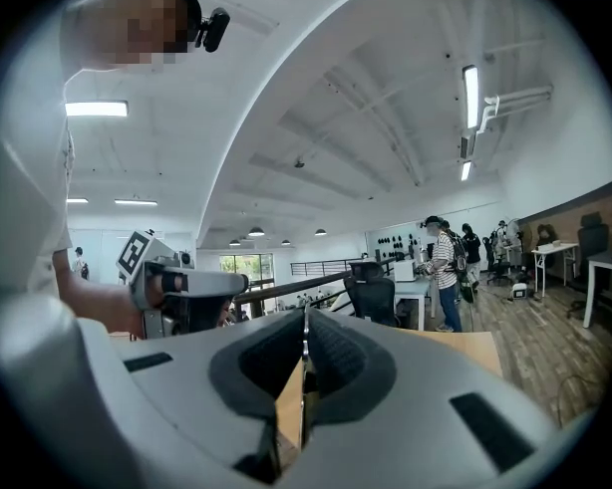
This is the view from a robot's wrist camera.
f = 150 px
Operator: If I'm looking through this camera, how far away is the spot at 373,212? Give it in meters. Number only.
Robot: 6.077
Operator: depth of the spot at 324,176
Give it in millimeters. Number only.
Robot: 4233
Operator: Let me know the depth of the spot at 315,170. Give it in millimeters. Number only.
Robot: 3890
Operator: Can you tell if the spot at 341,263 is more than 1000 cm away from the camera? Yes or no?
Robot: no
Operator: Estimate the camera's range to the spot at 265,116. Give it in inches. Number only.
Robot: 30.1
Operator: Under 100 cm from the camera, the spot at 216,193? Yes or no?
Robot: no
